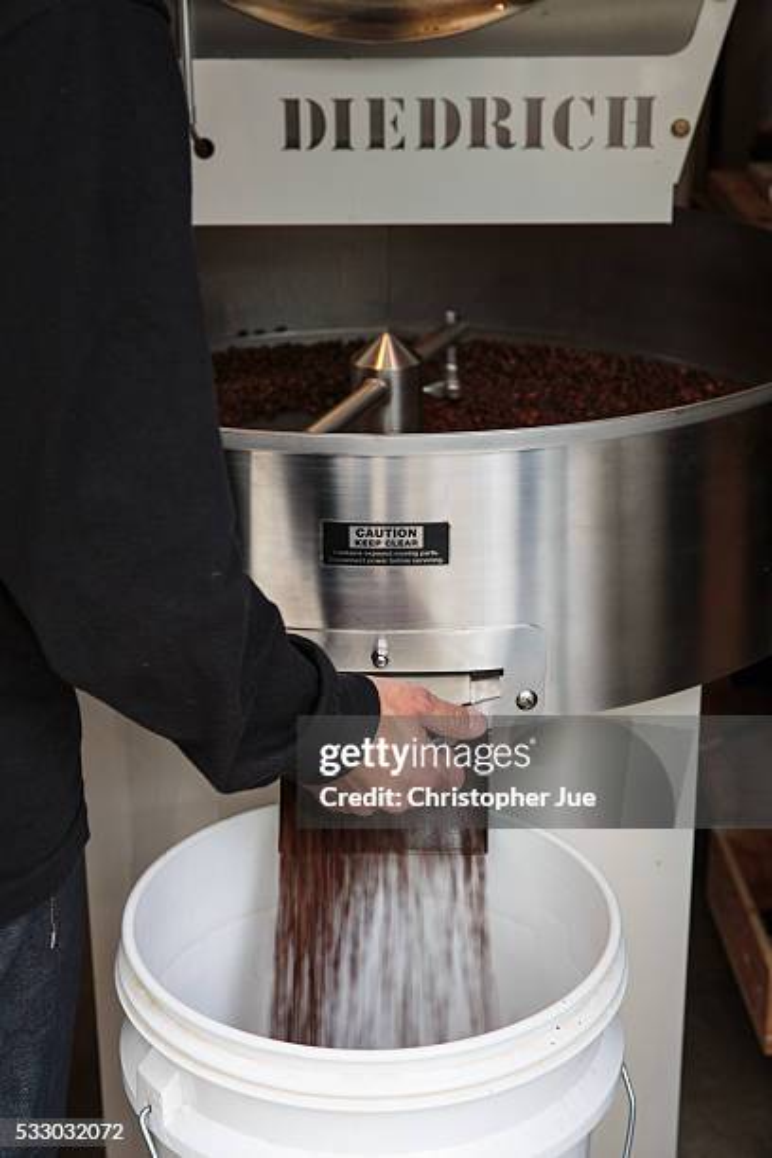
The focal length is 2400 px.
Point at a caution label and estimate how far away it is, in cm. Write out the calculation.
Pixel: (385, 543)
Endpoints: (322, 543), (449, 545)
Size in pixels = √((449 - 322)² + (545 - 543)²) = 127 px
Actual size ≈ 8.6 cm
Distance from the camera = focal length × actual size / size in pixels = 2400 × 8.6 / 127 = 162.5 cm
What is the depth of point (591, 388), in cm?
204.3
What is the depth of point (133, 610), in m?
1.286
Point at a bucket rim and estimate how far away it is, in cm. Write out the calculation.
Pixel: (388, 1058)
Endpoints: (116, 979), (619, 1005)
Size in pixels = √((619 - 116)² + (1005 - 979)²) = 504 px
Actual size ≈ 30.6 cm
Distance from the camera = focal length × actual size / size in pixels = 2400 × 30.6 / 504 = 145.7 cm
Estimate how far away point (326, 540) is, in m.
1.639
